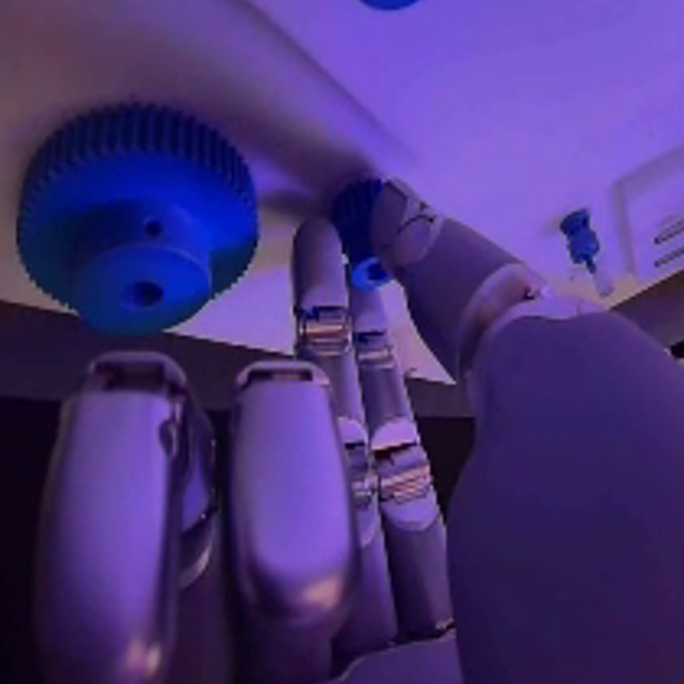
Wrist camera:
1. What's the z-distance of the point at (558, 242) from the camera, in inches? Just the number.
6.9
2. What's the z-distance of the blue gear seen at (131, 210) from the camera, in inches? Just the number.
3.6
3. What's the z-distance of the point at (627, 138) from the camera, in inches? Just the number.
4.7
4. What's the z-distance of the point at (337, 57) from the camera, in inches? Just the number.
3.2
5. What's the z-distance of the point at (206, 27) from the camera, in inches? Just the number.
3.1
6. What's the z-distance of the point at (271, 268) from the camera, in inches? Just the number.
6.1
7. Please give distance of the point at (125, 167) from the point at (627, 138). Use inches. Just the number.
5.6
